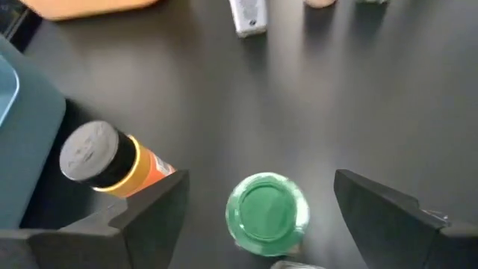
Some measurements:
(1) Would sliding the black lid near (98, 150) leftward in the image start closing the horizontal gap to the green-lidded spice jar?
Solution: no
(2) Project the centers of the green-lidded spice jar and the black lid onto the image's horizontal axis. Which end of the resulting interval, left or right, comes from the black lid?
Solution: left
